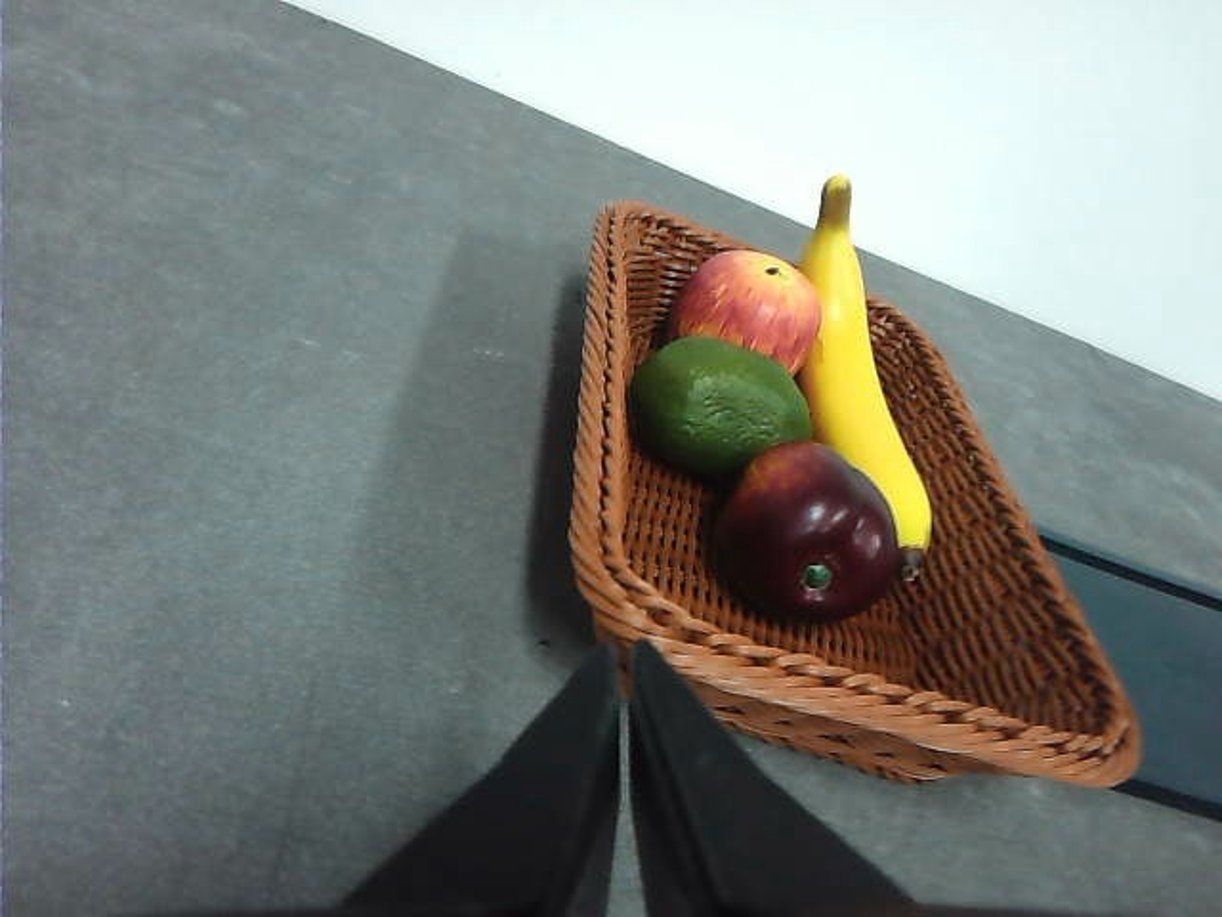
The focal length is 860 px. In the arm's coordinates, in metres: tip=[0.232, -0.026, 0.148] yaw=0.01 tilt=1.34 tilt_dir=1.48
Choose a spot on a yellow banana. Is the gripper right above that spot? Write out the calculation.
Yellow banana: at (854, 383)
Where the gripper would land: below the image
Offset right in the image ≈ 0.142 m
Offset up in the image ≈ 0.275 m
Image right, in the arm's axes = (cos(yaw), sin(yaw)) = (cos(0.01), sin(0.01)) = (1.000, 0.010)
Image up, in the arm's axes = (-sin(yaw), cos(yaw)) = (-0.010, 1.000)
Move = offset right × image right + offset up × image up = 0.142 × (1.000, 0.010) + 0.275 × (-0.010, 1.000) = (0.139, 0.276) m
Target = tip + move = (0.232, -0.026) + (0.139, 0.276) = (0.371, 0.250) m
Length of the move = √(0.139² + 0.276²) = 0.309 m
Lined up (within 0.02 m)? 0.309 ≥ 0.02, so no
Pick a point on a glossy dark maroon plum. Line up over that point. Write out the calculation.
Glossy dark maroon plum: at (806, 533)
Where the gripper would land: below the image
Offset right in the image ≈ 0.091 m
Offset up in the image ≈ 0.143 m
Image right, in the arm's axes = (cos(yaw), sin(yaw)) = (cos(0.01), sin(0.01)) = (1.000, 0.010)
Image up, in the arm's axes = (-sin(yaw), cos(yaw)) = (-0.010, 1.000)
Move = offset right × image right + offset up × image up = 0.091 × (1.000, 0.010) + 0.143 × (-0.010, 1.000) = (0.090, 0.144) m
Target = tip + move = (0.232, -0.026) + (0.090, 0.144) = (0.322, 0.118) m
Length of the move = √(0.090² + 0.144²) = 0.170 m
Lined up to begin with (within 0.02 m)? 0.170 ≥ 0.02, so no
